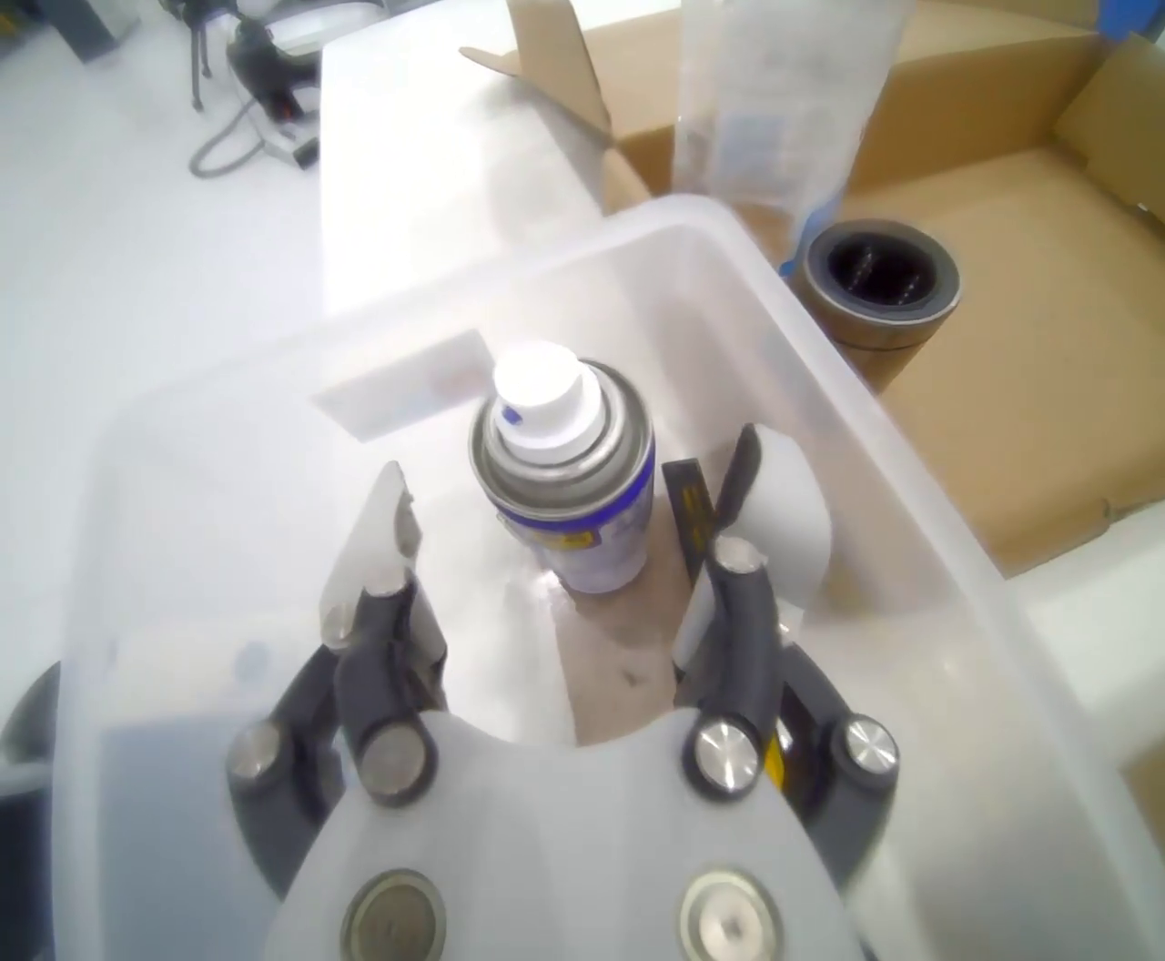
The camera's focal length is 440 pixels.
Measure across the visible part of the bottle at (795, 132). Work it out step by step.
True size: about 5.8 cm
Edge pixels: (675, 125), (862, 137)
Apparent size = sqrt((862 - 675)^2 + (137 - 125)^2) = 187 px
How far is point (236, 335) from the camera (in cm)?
137.1
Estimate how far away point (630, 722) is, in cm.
15.5
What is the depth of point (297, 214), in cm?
159.3
